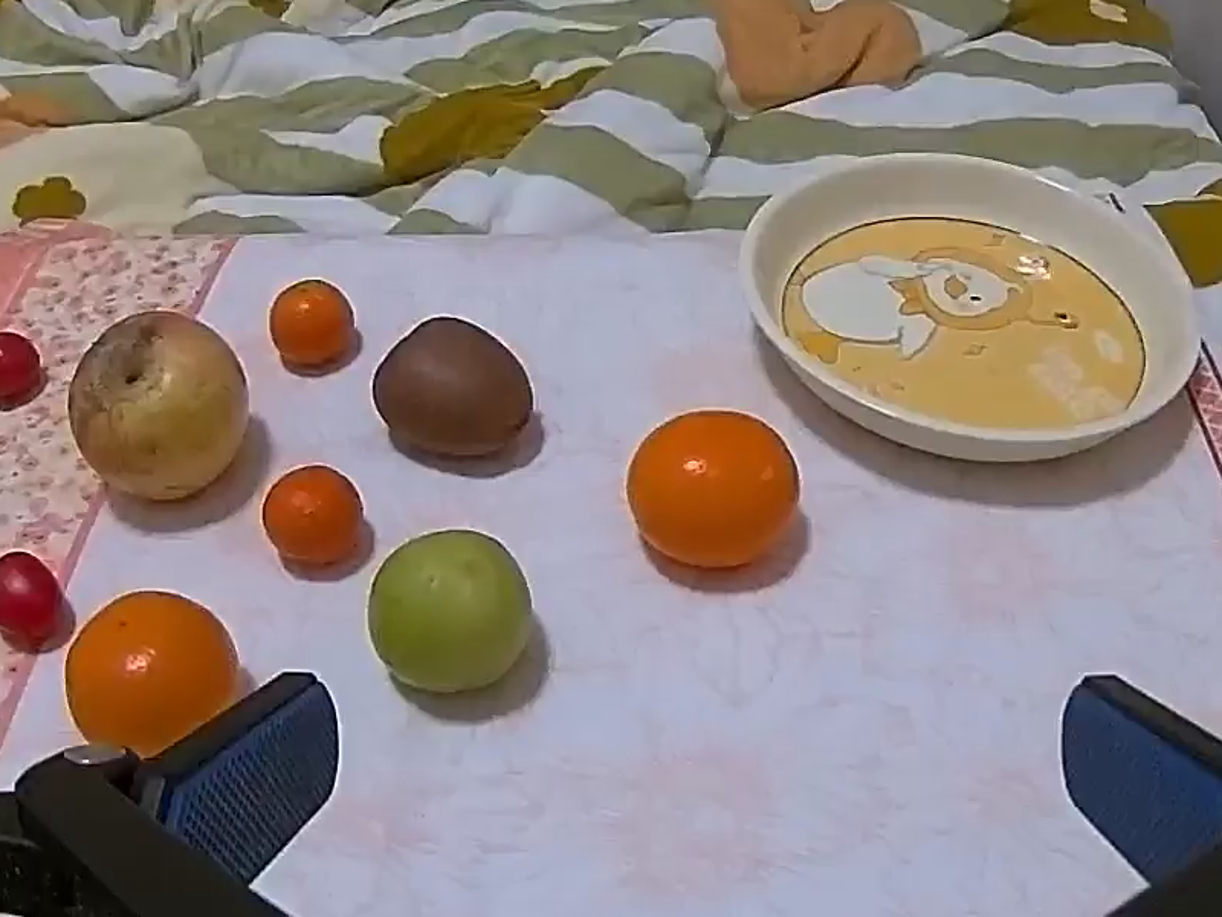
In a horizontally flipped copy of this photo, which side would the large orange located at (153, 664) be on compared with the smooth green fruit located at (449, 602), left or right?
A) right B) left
A)
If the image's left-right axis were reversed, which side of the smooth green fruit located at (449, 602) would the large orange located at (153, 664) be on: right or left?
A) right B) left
A)
